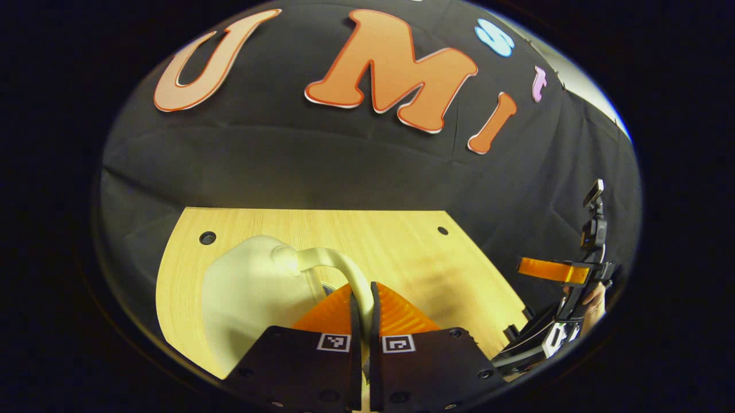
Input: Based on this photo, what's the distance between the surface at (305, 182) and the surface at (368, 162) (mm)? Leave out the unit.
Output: 192
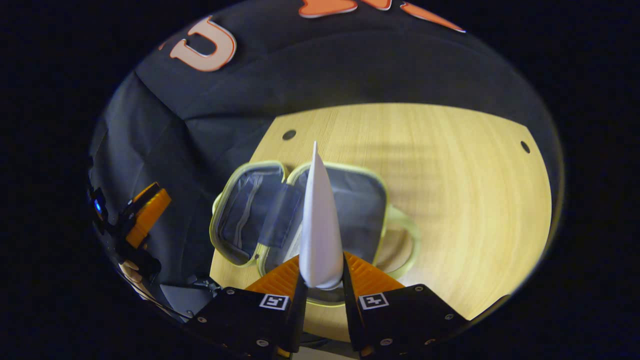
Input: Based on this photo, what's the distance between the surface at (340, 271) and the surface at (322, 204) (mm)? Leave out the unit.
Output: 60
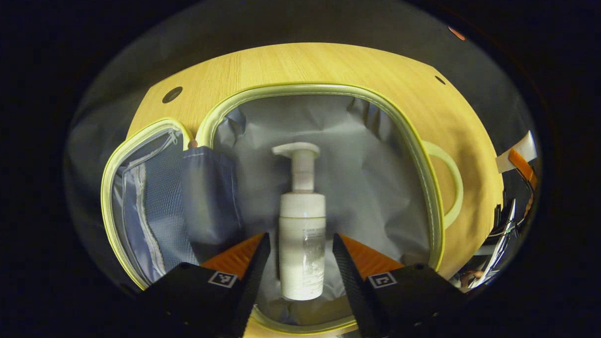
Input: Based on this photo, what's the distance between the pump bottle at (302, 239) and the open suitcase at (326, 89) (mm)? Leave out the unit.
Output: 182
